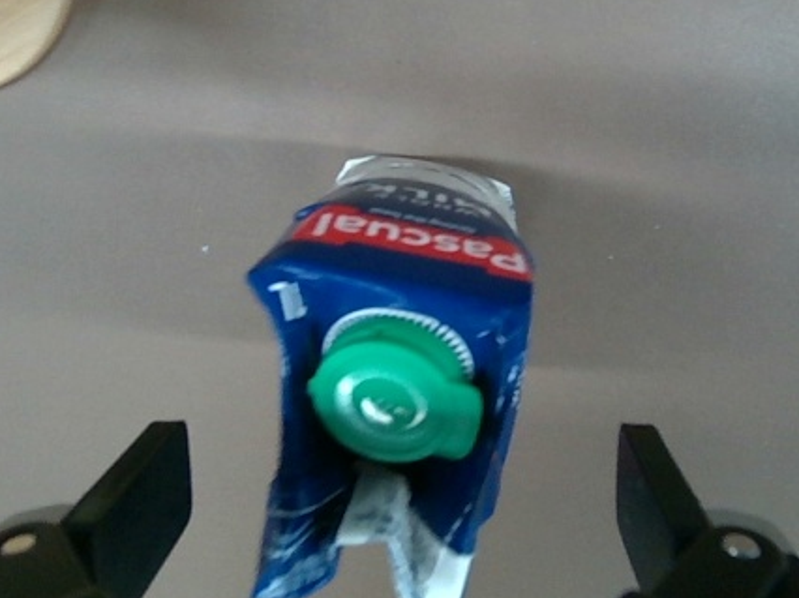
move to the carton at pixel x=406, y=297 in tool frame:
0.002 m to the right, 0.041 m up and 0.010 m back
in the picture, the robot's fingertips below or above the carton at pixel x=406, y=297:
below
